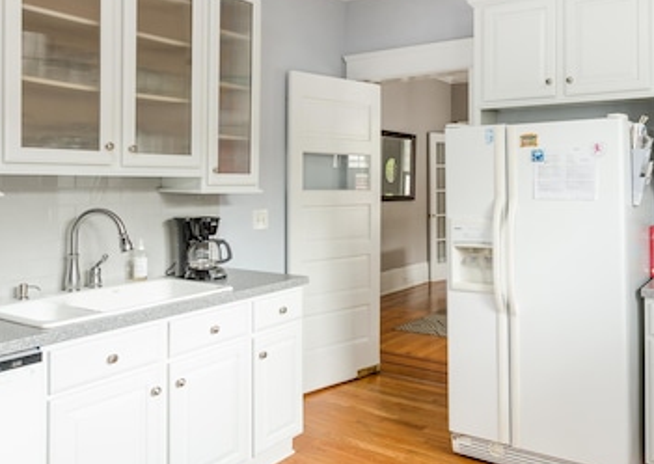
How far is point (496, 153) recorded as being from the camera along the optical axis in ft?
9.07

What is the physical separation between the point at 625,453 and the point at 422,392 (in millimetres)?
1657

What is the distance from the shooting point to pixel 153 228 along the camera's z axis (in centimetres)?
322

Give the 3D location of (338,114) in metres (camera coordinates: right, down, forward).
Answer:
(0.09, -0.82, 4.14)

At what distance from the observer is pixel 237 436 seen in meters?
2.87

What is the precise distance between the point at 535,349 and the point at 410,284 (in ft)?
15.0

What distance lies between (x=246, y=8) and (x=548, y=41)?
5.37 ft

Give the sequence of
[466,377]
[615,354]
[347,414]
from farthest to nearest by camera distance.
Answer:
[347,414], [466,377], [615,354]

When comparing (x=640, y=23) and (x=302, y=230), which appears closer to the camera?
(x=640, y=23)

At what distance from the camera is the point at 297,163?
3.95 meters

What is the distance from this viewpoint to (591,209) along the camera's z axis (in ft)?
8.22

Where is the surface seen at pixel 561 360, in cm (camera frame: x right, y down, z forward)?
(108, 59, 266)

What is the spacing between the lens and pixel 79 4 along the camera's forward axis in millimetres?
2495

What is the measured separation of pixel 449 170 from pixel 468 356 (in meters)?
0.94

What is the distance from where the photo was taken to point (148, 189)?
10.4 ft

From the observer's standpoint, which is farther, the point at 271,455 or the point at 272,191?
the point at 272,191

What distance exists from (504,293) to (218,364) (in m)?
1.33

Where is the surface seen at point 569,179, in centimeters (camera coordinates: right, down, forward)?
(109, -23, 255)

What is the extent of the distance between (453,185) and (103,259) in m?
1.68

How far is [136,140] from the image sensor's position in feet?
8.95

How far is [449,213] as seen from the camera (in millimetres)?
2985

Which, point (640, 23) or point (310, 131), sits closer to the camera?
point (640, 23)

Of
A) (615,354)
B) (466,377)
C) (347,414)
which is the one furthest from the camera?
(347,414)
